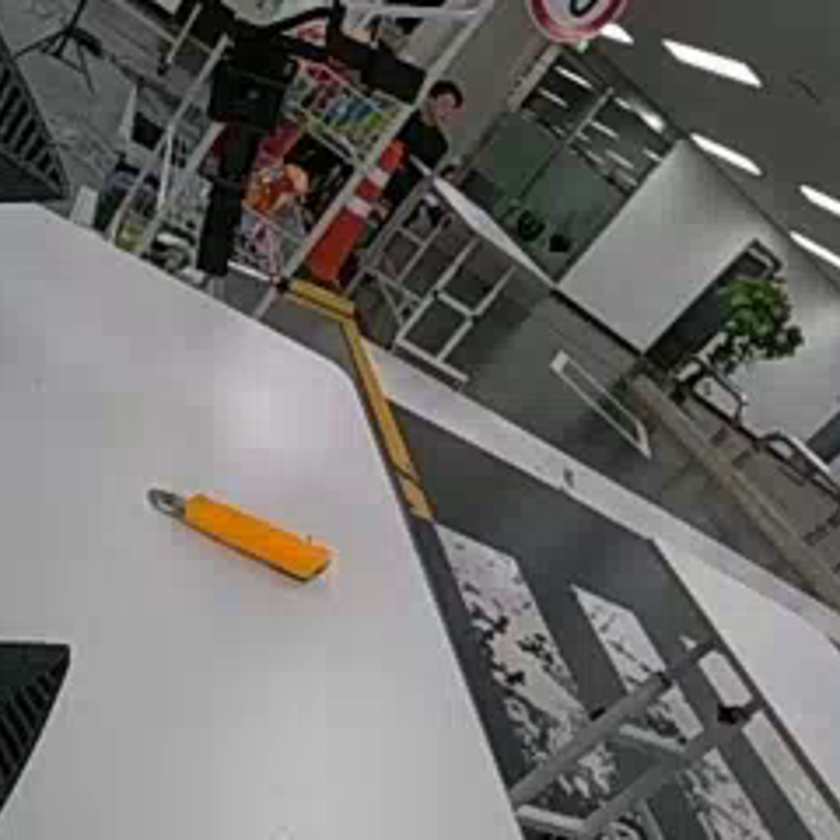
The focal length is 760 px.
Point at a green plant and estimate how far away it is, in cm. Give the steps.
Position in the image: (757, 334)
Opposite edges: (736, 283), (759, 360)
Apparent size = √((759 - 736)² + (360 - 283)²) = 80 px
Real size ≈ 73.5 cm
Distance from the camera = focal length · real size / apparent size = 760 · 73.5 / 80 = 698.2 cm
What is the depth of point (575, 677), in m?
2.403
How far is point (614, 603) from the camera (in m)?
3.073
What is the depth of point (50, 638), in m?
0.417
